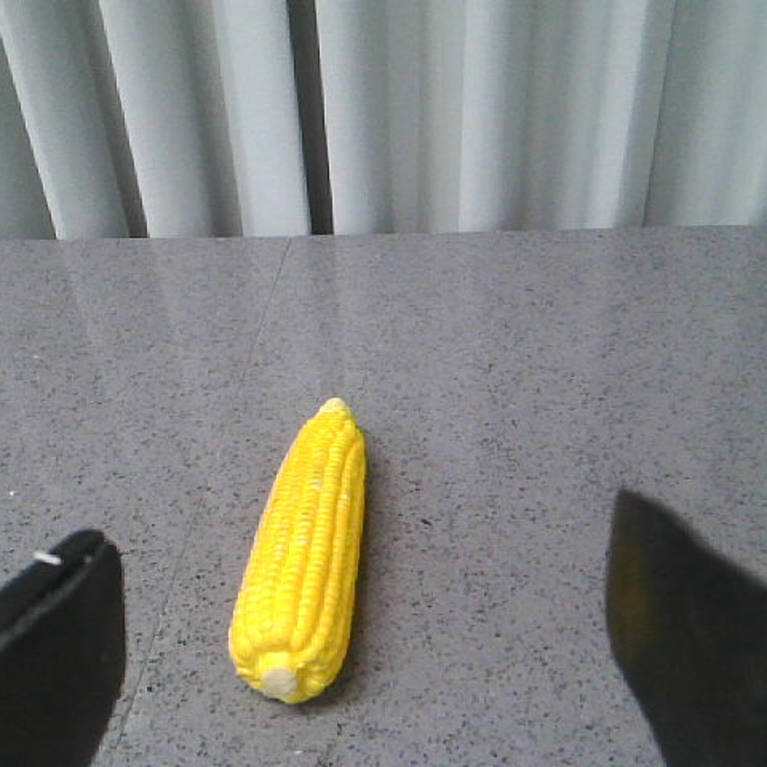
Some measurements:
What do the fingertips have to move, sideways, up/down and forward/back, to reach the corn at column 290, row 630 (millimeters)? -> left: 29 mm, down: 132 mm and forward: 151 mm
